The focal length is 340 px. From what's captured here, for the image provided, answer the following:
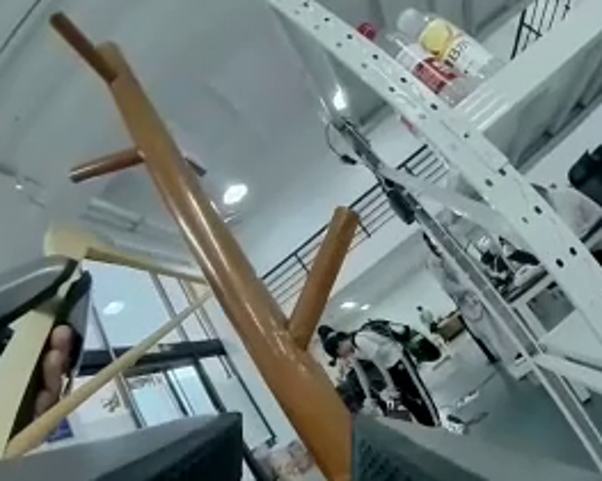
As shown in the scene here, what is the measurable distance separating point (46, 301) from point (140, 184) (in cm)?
514.1

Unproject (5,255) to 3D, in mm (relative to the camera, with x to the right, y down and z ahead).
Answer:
(-1828, 95, 1757)

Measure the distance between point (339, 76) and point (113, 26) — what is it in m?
1.168

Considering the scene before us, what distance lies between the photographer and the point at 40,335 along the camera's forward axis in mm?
215

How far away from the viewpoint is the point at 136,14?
1308 mm

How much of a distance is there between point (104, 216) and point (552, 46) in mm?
5284

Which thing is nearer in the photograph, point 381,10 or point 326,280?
point 326,280

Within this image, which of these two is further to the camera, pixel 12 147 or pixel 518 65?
pixel 12 147

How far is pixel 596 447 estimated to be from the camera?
0.662m

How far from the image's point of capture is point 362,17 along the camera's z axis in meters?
0.726

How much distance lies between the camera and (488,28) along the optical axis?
99.8cm

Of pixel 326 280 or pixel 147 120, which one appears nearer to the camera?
pixel 326 280

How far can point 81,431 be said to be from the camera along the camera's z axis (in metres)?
2.787

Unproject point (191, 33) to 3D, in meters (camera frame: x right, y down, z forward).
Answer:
(-0.557, -1.051, 1.553)

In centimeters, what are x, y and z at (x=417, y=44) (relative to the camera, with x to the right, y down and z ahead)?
(17.1, -28.6, 45.1)

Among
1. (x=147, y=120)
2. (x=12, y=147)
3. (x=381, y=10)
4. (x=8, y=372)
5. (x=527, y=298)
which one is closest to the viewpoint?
(x=8, y=372)

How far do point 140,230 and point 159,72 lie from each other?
4.042 metres

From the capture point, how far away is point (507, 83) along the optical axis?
0.386 m

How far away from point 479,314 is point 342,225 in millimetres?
2983

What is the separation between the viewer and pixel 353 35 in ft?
1.548

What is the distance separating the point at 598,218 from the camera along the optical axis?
1.686m

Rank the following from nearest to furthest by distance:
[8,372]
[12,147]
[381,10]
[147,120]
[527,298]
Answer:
[8,372], [147,120], [381,10], [12,147], [527,298]

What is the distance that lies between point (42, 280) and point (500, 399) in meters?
3.238
